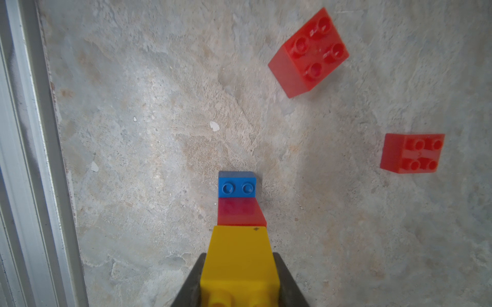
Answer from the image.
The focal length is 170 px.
**If the picture were rotated 90 degrees clockwise, would the chunky yellow plastic brick at (239, 282) appear below or above the red lego brick at (313, 52)?**
Above

**If you're looking at the chunky yellow plastic brick at (239, 282) in the image and want to look at the red lego brick at (313, 52) next, which way do you shift your gaze, left or right?**
Right

**If the two objects were slid sideways until they lined up along the camera's line of sight, which would block the other from view, the red lego brick at (313, 52) or the chunky yellow plastic brick at (239, 282)?**
The chunky yellow plastic brick

